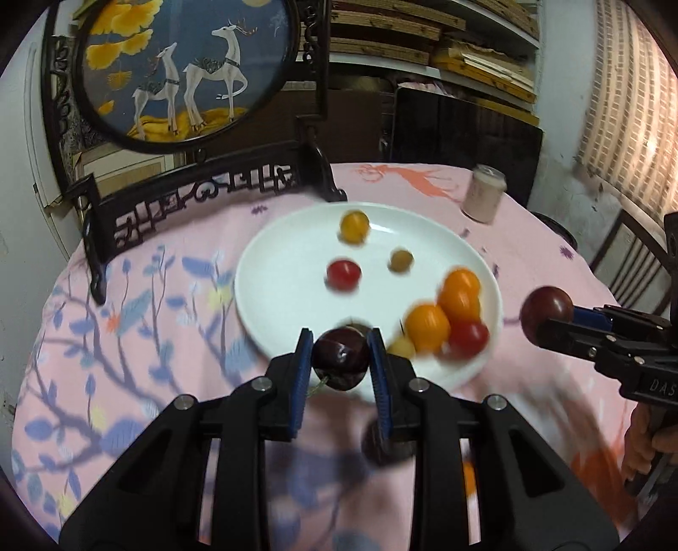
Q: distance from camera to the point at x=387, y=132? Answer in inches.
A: About 40.1 inches.
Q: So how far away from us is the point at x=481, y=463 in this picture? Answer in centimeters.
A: About 4.9 centimeters.
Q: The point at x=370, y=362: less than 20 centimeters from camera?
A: Yes.
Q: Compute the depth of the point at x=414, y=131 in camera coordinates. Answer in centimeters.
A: About 95.4 centimeters.
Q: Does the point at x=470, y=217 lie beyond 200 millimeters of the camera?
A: Yes.
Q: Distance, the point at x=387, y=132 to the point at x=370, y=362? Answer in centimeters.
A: About 112.9 centimeters.
